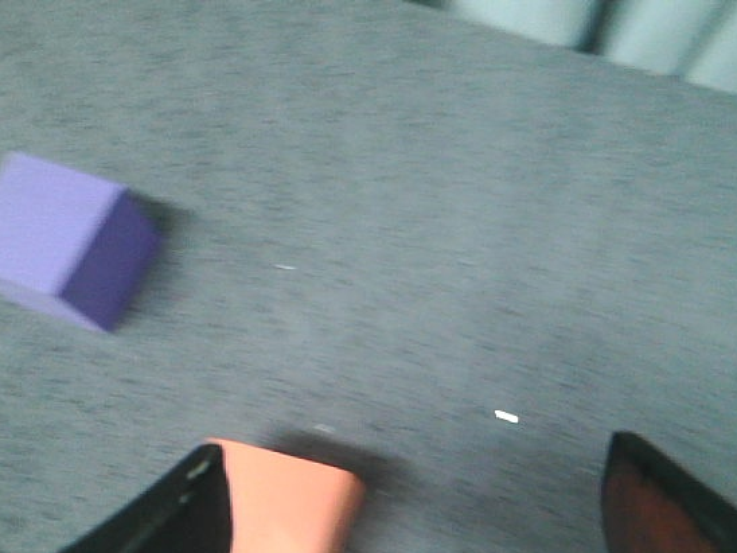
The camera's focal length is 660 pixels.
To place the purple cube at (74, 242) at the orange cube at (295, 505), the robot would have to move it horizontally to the right in the image.
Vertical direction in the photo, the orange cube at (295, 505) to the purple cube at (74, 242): up.
